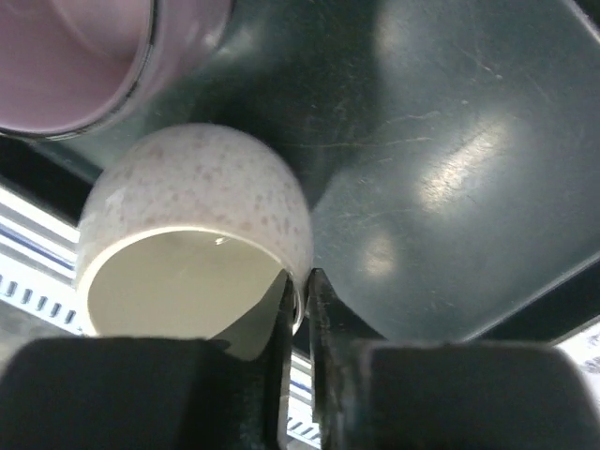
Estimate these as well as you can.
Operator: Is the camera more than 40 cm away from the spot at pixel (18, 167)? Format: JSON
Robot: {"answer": false}
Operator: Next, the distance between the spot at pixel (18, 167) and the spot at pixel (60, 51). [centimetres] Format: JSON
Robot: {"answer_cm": 9.2}
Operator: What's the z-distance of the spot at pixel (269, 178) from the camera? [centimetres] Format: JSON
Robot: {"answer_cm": 13.3}
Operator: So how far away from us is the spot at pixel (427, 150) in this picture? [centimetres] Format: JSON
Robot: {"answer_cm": 18.5}
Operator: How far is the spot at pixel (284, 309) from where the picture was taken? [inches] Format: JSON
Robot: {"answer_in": 3.9}
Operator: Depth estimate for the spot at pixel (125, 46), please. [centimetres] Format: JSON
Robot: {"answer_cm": 15.9}
